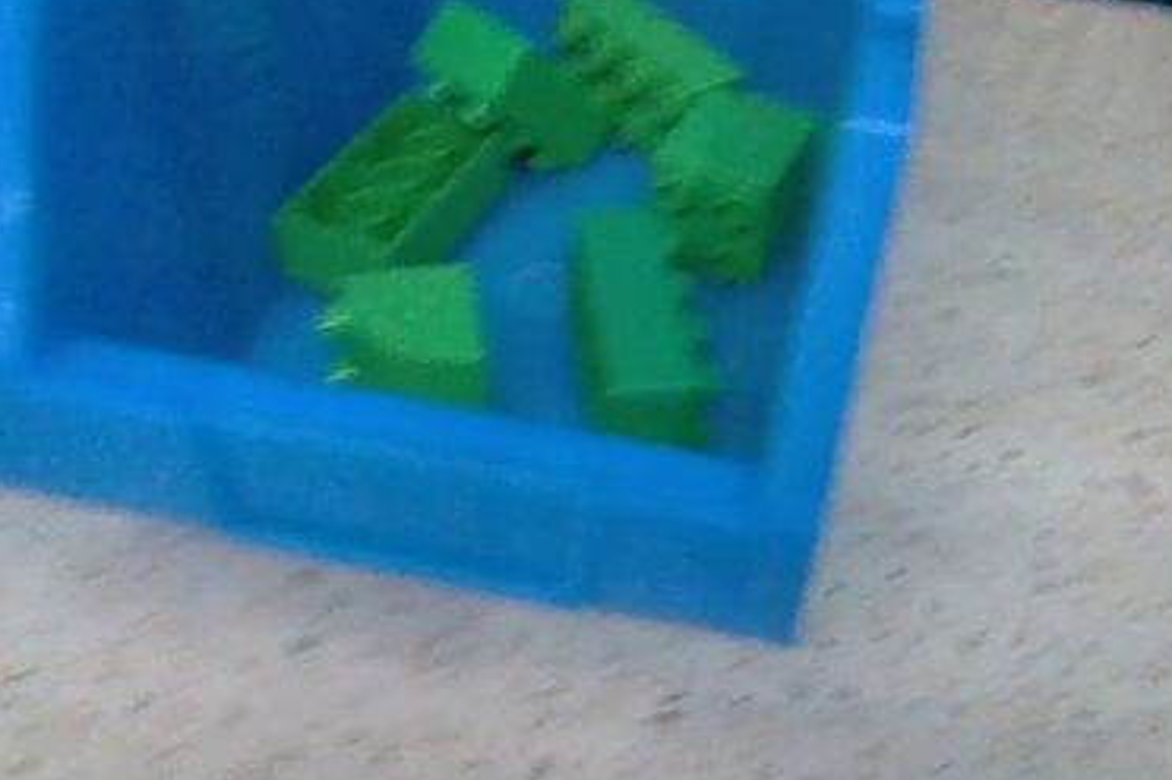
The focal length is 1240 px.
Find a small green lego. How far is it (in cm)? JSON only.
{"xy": [409, 326], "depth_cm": 26.0}
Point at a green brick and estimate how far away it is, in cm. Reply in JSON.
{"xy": [731, 168], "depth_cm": 30.9}
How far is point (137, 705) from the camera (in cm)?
23.5
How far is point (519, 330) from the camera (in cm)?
30.9
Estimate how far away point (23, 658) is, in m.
0.239
